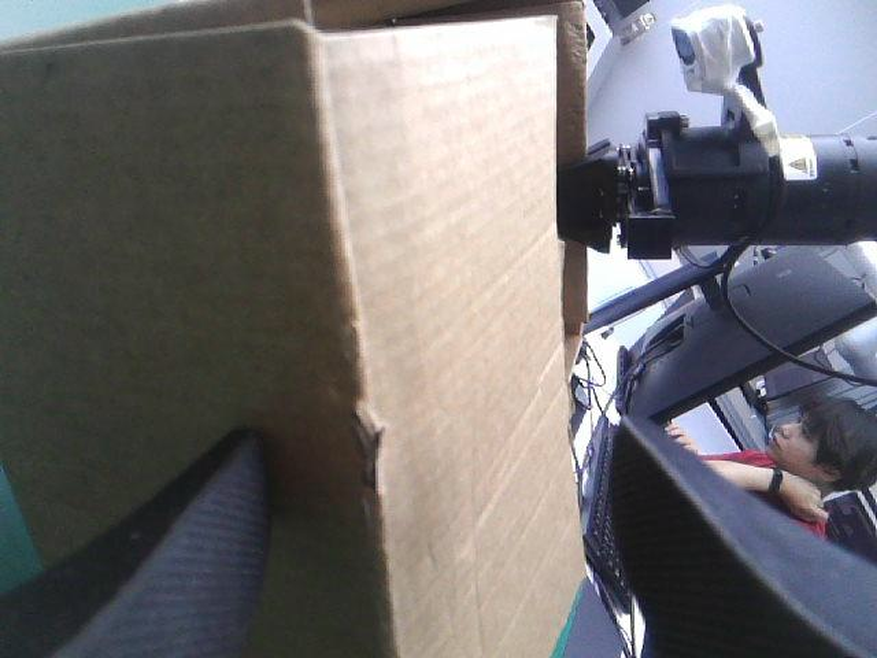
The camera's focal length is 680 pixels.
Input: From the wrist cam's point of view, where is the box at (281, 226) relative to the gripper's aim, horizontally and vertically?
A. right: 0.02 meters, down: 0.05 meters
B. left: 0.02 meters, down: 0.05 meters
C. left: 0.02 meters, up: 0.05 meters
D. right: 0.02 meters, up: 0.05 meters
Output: C. left: 0.02 meters, up: 0.05 meters
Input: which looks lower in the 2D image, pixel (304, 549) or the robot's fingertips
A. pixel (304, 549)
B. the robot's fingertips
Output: A. pixel (304, 549)
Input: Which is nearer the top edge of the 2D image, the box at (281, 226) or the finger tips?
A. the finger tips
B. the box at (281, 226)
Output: B. the box at (281, 226)
